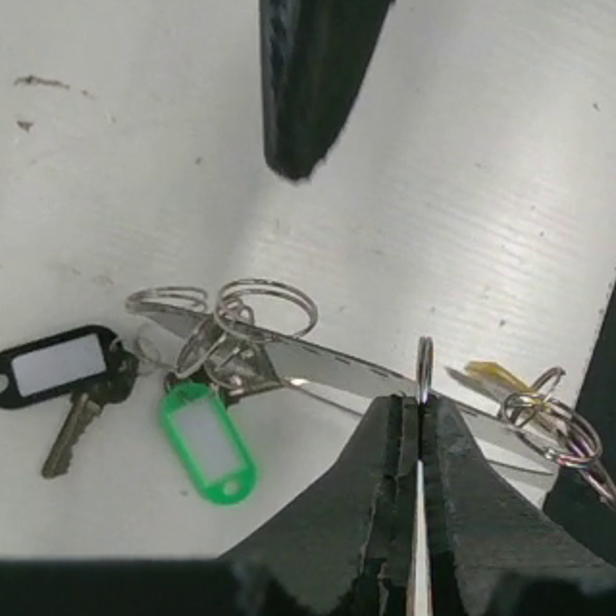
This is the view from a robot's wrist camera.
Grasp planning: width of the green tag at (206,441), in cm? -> 2.2 centimeters
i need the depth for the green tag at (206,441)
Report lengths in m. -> 0.307 meters
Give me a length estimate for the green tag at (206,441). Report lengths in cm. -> 4.8 centimeters
